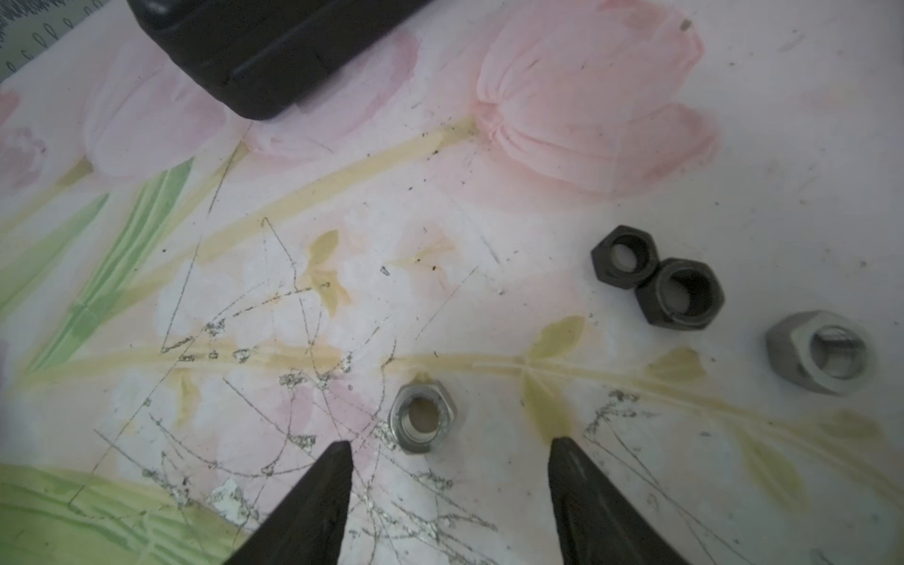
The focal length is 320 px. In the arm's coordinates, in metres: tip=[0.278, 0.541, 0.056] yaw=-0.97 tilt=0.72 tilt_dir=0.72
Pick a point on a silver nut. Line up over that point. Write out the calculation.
Silver nut: at (423, 418)
Going straight down, the gripper lands at: (458, 433)
Offset right in the image ≈ -0.013 m
Offset up in the image ≈ 0.005 m
Image right, in the arm's axes = (cos(yaw), sin(yaw)) = (cos(-0.97), sin(-0.97)) = (0.565, -0.825)
Image up, in the arm's axes = (-sin(yaw), cos(yaw)) = (0.825, 0.565)
Move = offset right · image right + offset up · image up = -0.013 · (0.565, -0.825) + 0.005 · (0.825, 0.565) = (-0.003, 0.014) m
Target = tip + move = (0.278, 0.541) + (-0.003, 0.014) = (0.275, 0.555) m
Distance to move = √((-0.003)² + 0.014²) = 0.014 m
Already lined up (within 0.02 m)? 0.014 < 0.02, so yes
